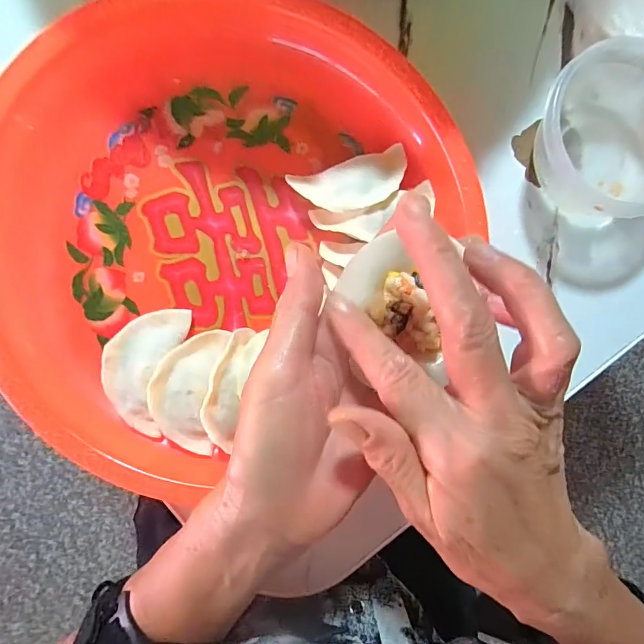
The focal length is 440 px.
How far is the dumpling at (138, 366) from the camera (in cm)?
26.3
